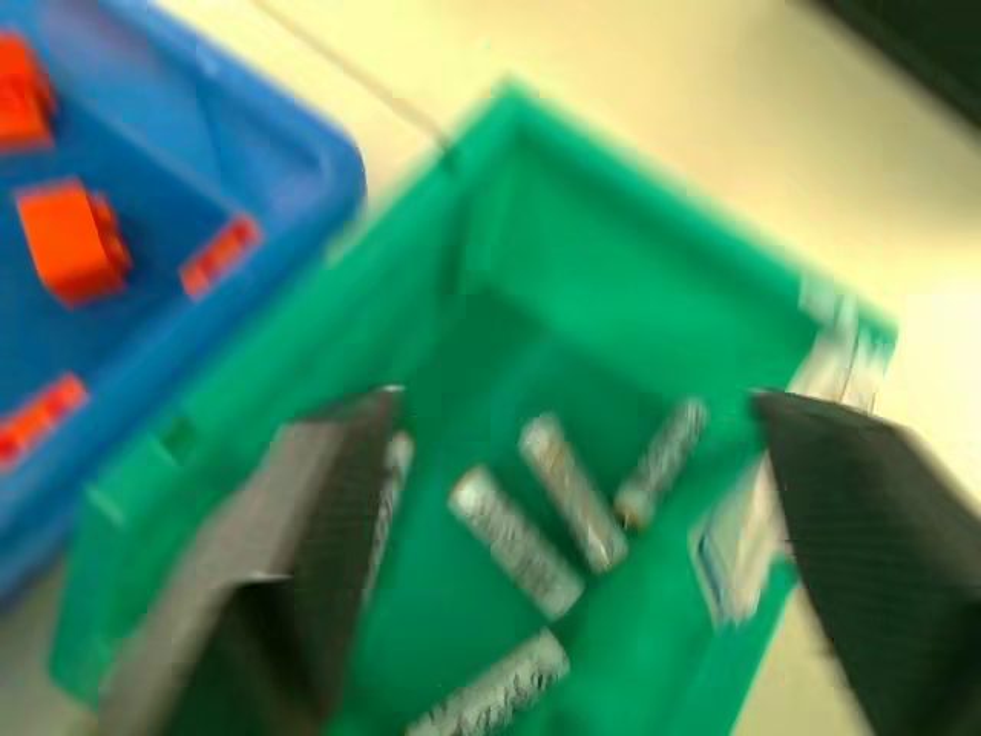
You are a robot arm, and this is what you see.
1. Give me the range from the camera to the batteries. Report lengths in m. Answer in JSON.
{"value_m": 0.195}
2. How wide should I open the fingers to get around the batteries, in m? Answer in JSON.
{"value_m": 0.017}
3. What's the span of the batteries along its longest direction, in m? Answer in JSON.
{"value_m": 0.053}
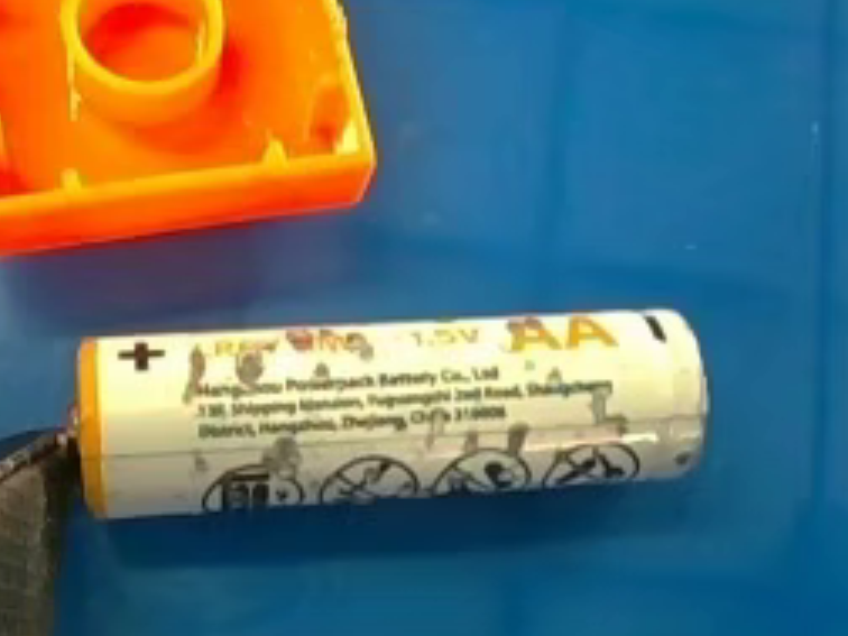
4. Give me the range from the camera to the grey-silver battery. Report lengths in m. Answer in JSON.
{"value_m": 0.099}
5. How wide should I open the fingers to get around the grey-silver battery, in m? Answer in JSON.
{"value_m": 0.013}
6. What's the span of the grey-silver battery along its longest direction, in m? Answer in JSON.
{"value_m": 0.048}
